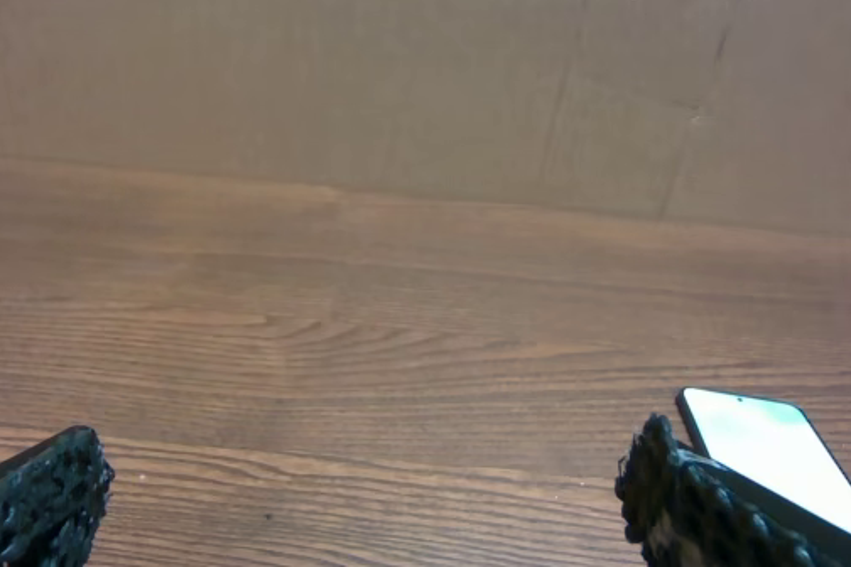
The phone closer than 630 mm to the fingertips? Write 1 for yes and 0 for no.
1
